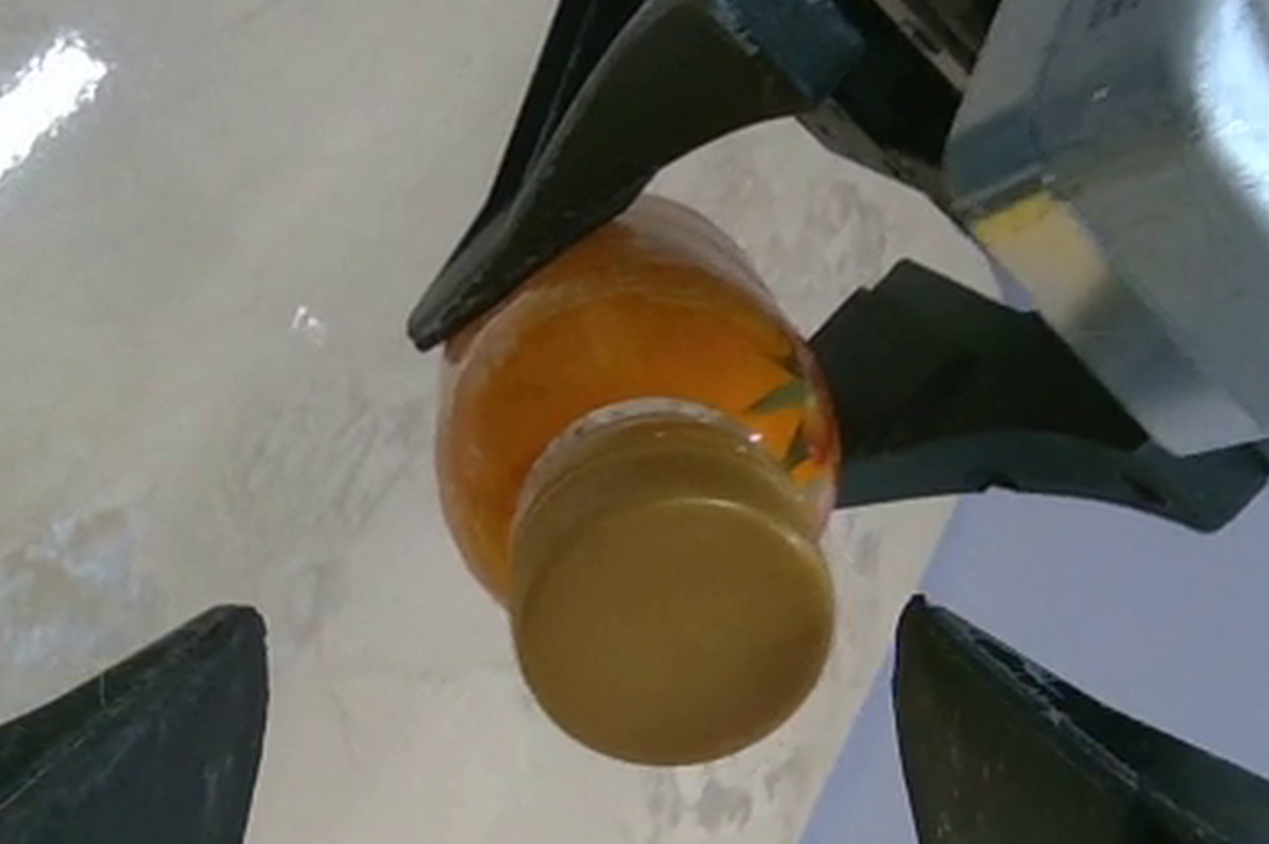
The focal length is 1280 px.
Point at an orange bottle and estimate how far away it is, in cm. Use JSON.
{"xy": [637, 426], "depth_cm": 16.0}
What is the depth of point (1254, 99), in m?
0.10
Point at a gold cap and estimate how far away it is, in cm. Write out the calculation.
Position in the image: (673, 598)
Endpoints: (671, 417), (671, 764)
Size in pixels = 764 - 417 = 347 px
Physical size ≈ 4.3 cm
Depth = focal length · physical size / size in pixels = 1280 · 4.3 / 347 = 15.9 cm
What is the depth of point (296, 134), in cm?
46.2
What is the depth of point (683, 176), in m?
0.61
